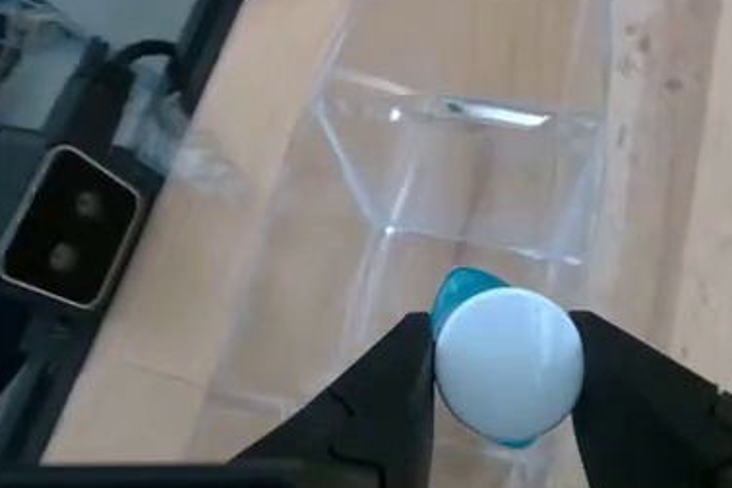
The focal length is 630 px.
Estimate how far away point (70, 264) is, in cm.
18.8
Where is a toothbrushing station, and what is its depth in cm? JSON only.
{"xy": [465, 198], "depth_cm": 21.5}
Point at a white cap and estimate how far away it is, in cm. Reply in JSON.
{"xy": [508, 359], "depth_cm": 9.2}
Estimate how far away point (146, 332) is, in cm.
20.7
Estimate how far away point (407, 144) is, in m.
0.224
